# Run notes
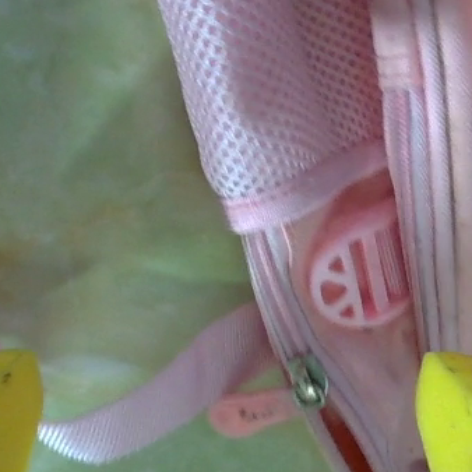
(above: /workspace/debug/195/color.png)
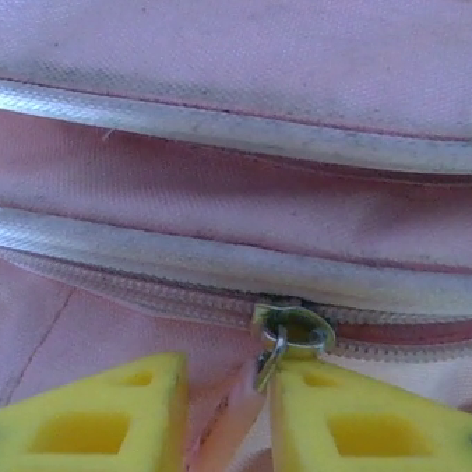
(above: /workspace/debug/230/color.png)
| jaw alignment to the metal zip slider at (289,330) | right by 1.0 centimeters; up by 0.7 centimeters |
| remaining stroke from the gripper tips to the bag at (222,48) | 1.4 centimeters |
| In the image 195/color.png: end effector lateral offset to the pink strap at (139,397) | left by 2.4 centimeters |
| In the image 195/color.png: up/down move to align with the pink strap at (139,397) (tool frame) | down by 5.3 centimeters |
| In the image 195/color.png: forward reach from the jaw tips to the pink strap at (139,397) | 3.0 centimeters |
